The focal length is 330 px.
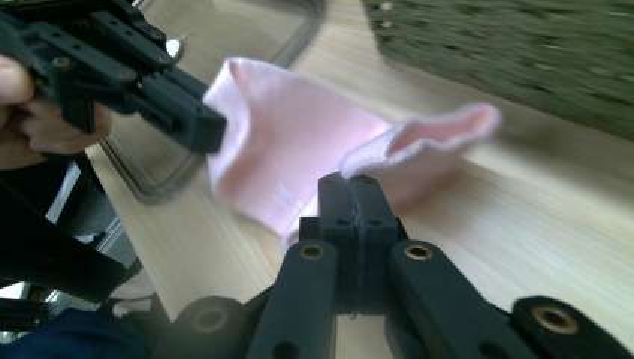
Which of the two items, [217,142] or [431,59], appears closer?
[217,142]

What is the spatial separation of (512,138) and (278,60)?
6.42 inches

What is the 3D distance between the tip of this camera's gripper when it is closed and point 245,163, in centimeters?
6.2

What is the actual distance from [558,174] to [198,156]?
0.681 ft

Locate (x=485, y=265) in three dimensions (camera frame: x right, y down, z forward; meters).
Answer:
(0.067, 0.034, 0.128)

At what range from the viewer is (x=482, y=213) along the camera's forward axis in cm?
13.7

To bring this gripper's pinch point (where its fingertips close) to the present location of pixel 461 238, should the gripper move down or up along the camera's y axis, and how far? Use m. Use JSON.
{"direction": "down", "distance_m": 0.019}

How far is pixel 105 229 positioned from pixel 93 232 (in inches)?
2.90

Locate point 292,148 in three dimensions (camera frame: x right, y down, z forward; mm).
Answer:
(-12, -14, 159)

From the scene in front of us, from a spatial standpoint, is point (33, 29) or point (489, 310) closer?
point (489, 310)

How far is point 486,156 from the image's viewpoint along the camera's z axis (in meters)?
0.146

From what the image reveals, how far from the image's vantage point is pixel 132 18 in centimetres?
17.2

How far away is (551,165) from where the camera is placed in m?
0.133

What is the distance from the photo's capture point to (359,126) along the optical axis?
161 mm

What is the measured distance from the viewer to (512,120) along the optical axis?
148mm

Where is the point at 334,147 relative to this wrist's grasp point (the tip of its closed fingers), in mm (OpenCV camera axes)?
(0, -22, 50)

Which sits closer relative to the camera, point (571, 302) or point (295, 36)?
point (571, 302)

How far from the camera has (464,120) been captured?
0.115 meters

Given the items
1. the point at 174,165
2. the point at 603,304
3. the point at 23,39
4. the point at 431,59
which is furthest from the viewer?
the point at 174,165

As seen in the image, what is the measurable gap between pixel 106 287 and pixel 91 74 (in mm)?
438

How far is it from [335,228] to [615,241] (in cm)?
10.7

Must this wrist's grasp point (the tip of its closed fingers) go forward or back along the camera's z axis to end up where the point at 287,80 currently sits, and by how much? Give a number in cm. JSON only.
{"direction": "forward", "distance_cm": 3.1}

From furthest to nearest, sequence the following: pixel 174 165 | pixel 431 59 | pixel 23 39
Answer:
1. pixel 174 165
2. pixel 431 59
3. pixel 23 39

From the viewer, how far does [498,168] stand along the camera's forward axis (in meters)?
0.142

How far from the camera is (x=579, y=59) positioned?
0.371 feet

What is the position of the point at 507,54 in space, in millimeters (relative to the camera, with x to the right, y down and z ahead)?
(79, -51, 133)

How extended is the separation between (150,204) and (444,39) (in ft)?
0.700
